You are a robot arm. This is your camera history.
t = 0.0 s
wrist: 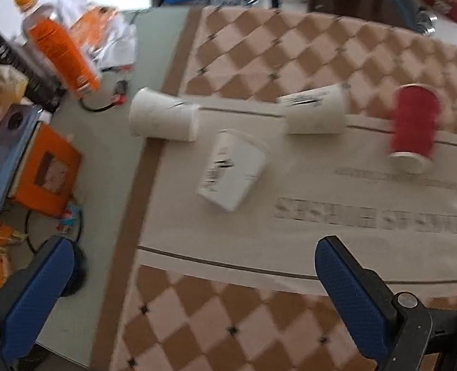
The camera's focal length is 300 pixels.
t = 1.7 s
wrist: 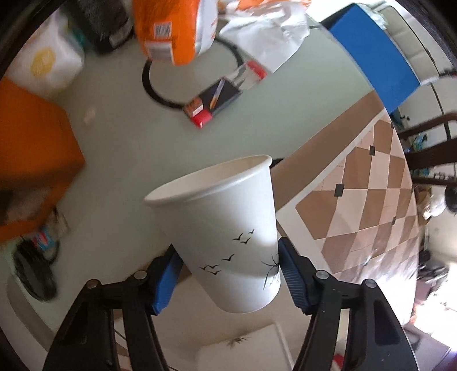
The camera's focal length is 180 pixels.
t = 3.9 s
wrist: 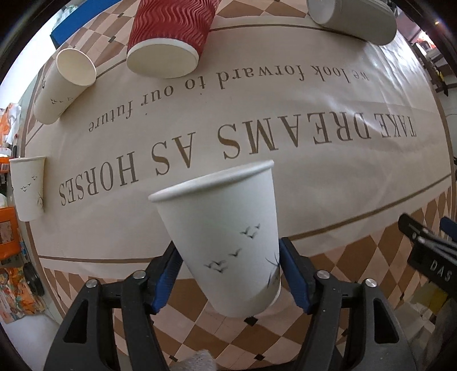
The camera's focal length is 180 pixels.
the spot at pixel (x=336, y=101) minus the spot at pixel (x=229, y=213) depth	5.9 centimeters
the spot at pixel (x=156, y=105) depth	13.9 centimeters
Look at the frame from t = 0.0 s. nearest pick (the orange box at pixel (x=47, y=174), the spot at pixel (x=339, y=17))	The orange box at pixel (x=47, y=174)
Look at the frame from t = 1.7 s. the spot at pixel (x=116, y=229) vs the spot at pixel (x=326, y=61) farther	The spot at pixel (x=326, y=61)
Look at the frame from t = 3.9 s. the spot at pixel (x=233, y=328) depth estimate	14.9 centimeters
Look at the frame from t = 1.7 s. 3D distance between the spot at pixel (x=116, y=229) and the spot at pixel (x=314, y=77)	28.3 centimeters
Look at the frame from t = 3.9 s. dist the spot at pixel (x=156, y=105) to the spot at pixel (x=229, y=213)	13.2 centimeters
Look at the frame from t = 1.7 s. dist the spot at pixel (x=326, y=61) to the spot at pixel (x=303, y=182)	18.7 centimeters
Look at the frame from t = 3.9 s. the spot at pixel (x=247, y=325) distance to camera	14.8 centimeters
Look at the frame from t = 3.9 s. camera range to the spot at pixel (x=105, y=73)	13.9 centimeters
